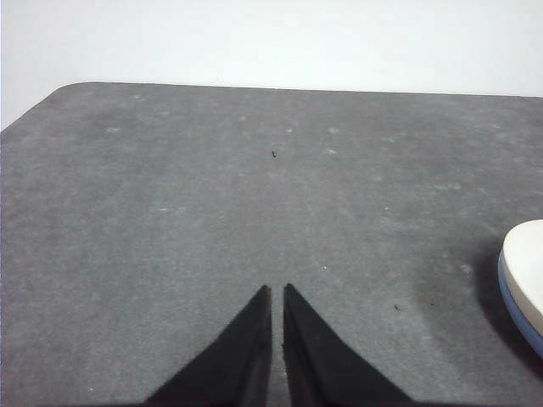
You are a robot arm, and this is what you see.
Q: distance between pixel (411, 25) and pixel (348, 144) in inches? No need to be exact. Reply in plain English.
That's roughly 12 in.
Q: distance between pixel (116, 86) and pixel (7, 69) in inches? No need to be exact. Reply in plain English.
That's roughly 7 in.
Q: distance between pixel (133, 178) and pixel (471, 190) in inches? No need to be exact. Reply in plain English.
That's roughly 15 in.
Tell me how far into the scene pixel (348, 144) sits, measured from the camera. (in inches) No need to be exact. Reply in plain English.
Somewhere near 21 in.
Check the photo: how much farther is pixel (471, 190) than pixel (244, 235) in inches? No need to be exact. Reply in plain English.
Roughly 4 in.
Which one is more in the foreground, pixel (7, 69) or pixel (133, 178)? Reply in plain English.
It's pixel (133, 178).
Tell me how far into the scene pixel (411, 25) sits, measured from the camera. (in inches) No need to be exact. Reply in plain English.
Maybe 27 in.
